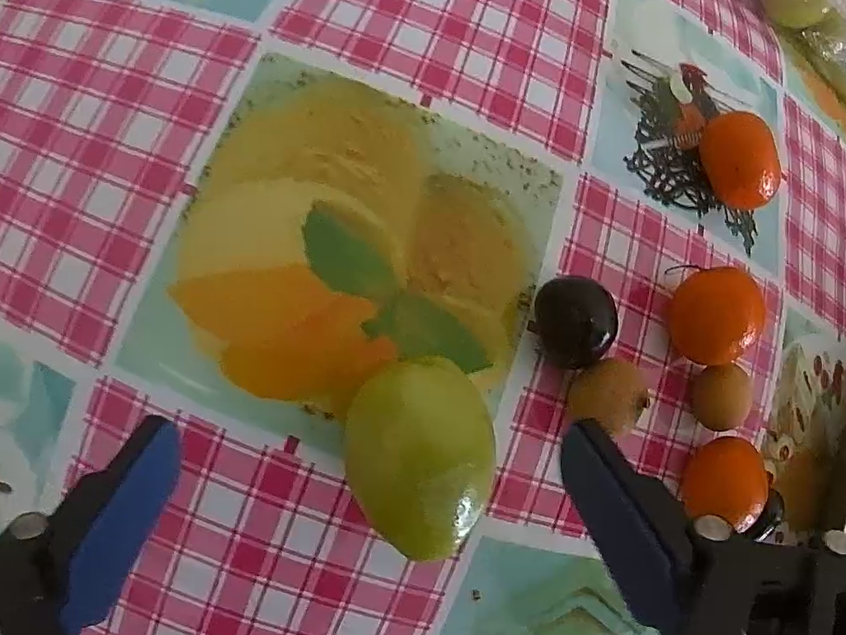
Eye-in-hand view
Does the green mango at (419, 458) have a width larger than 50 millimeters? no
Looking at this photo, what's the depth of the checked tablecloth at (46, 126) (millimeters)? That's 145 millimeters.
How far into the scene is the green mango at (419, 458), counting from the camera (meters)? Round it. I'd say 0.11 meters.
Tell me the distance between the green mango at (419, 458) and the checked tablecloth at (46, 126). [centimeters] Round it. Straight line: 16 centimeters.
